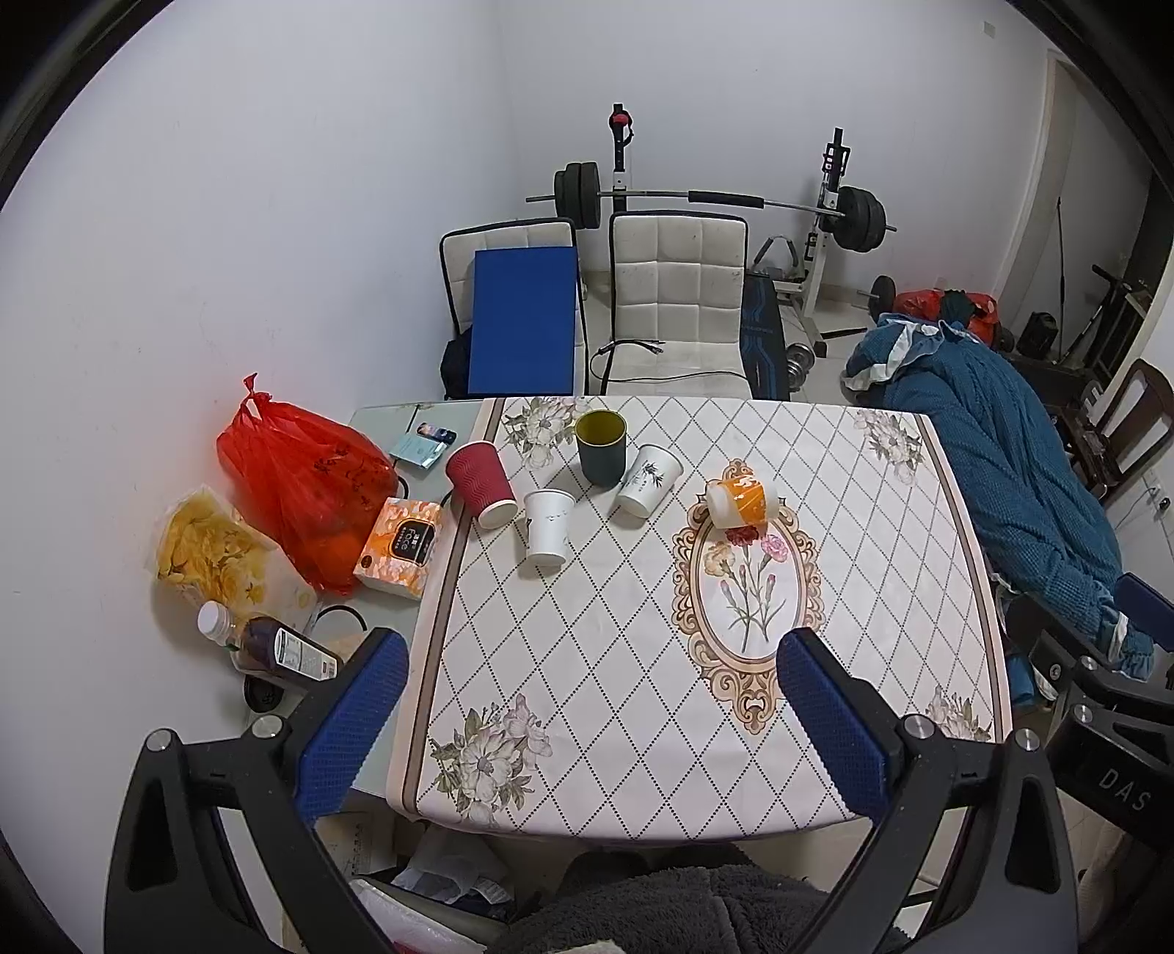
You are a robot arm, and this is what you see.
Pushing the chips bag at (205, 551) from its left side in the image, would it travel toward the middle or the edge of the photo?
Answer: the middle
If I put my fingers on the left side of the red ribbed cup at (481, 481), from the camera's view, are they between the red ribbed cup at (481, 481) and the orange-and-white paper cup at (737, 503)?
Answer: no
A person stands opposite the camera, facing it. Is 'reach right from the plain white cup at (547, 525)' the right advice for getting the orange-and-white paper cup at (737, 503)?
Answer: no
